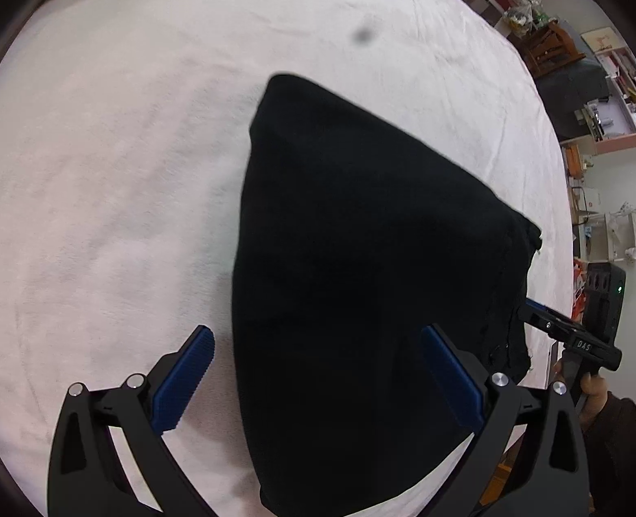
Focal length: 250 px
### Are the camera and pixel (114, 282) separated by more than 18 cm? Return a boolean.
false

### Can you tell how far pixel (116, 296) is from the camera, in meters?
Maybe 0.108 m.

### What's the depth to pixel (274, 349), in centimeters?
The camera is 13.6 cm from pixel (274, 349).

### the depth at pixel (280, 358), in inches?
Pixel (280, 358) sits about 5.4 in away.

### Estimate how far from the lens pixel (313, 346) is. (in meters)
Somewhere near 0.143 m.

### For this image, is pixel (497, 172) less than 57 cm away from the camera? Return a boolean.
true

